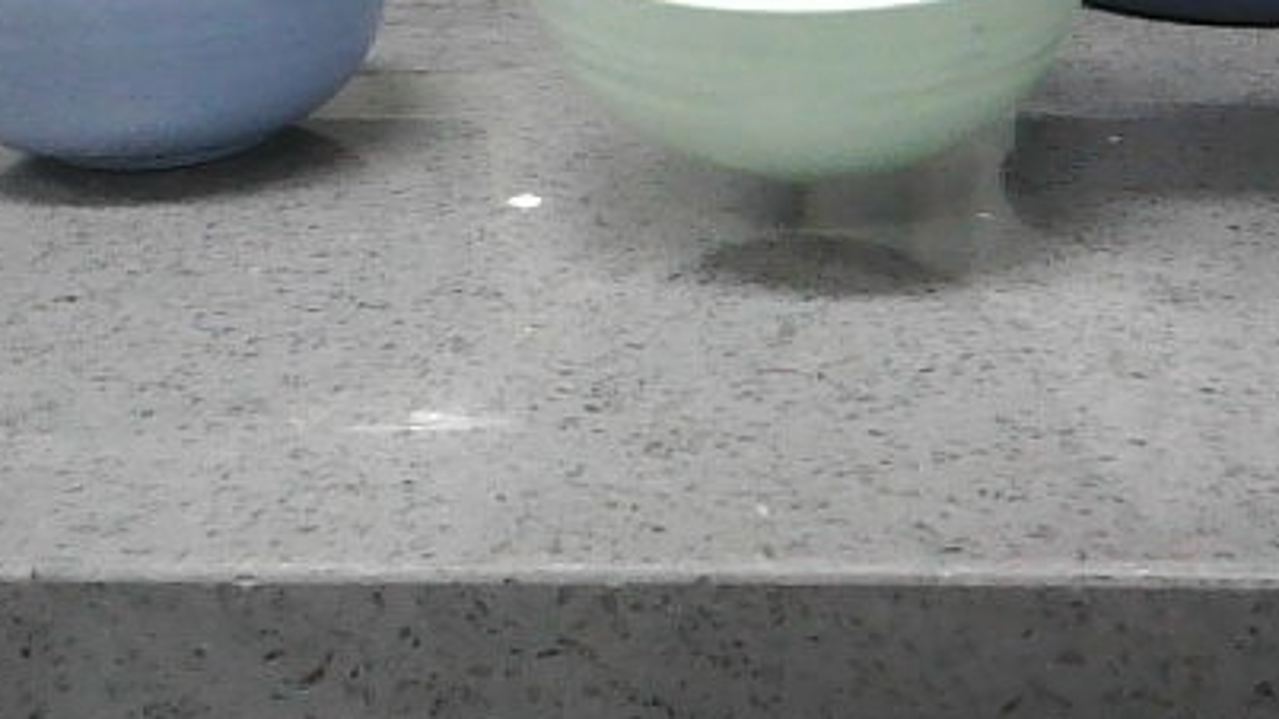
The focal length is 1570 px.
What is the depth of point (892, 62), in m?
0.309
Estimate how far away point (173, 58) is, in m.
0.368
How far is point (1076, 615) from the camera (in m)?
0.245
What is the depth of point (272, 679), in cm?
25.1
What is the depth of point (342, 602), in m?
0.245
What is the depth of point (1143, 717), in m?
0.253
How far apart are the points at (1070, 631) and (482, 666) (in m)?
0.094
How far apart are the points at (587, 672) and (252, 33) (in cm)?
20.4
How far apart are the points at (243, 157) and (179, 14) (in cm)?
6.1
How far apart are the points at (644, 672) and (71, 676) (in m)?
0.092
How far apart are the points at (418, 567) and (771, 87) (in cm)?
11.9
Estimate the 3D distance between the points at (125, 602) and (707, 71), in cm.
14.2
